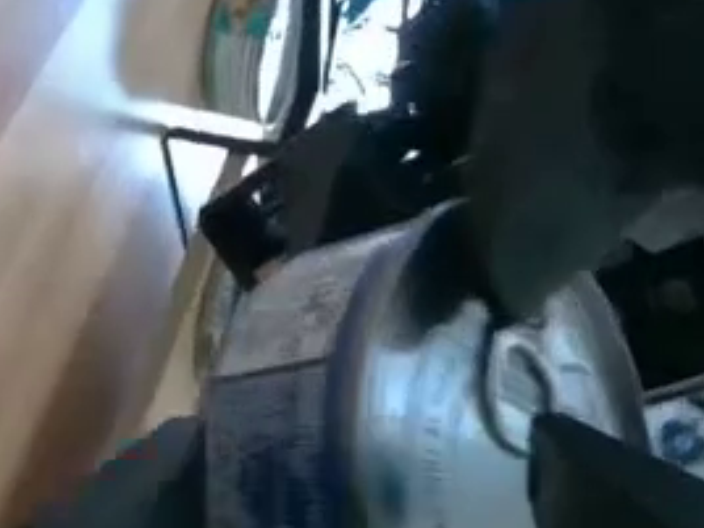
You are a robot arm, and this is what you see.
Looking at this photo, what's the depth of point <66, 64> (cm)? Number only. 30.8
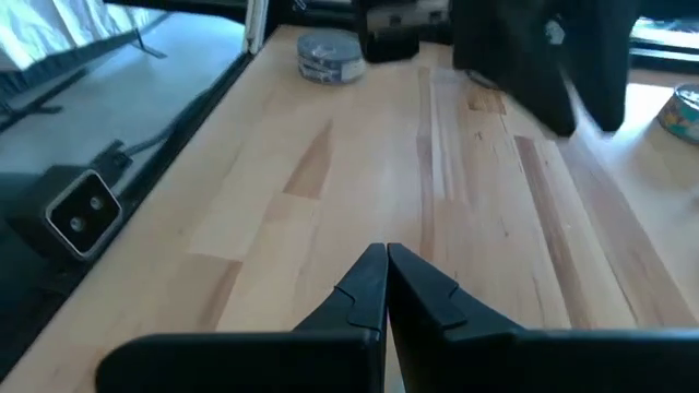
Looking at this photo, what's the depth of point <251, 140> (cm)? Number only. 33.6
